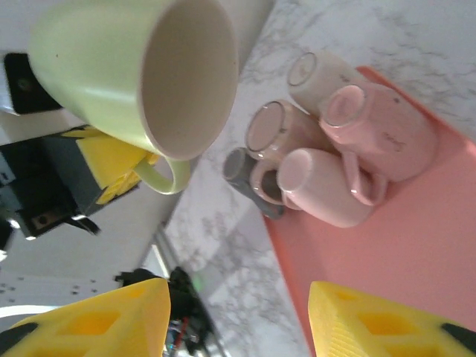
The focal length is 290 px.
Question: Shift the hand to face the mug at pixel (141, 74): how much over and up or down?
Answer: left: 4.0 cm and up: 6.2 cm

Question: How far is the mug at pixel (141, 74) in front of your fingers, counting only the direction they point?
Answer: roughly 5.3 cm

